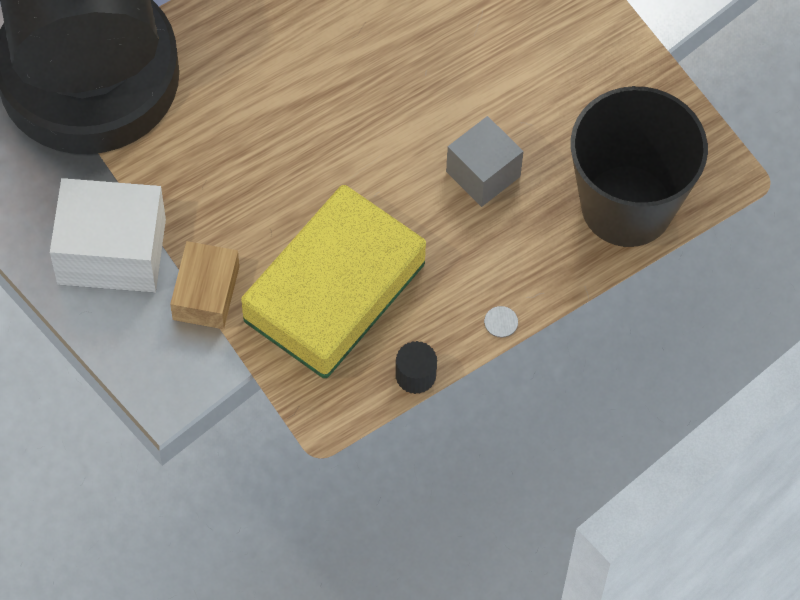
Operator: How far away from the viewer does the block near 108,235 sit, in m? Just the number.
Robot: 1.68
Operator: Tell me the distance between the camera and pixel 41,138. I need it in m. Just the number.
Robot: 1.75
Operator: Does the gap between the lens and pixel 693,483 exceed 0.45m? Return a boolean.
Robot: True
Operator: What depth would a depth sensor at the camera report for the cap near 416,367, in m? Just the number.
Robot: 1.67
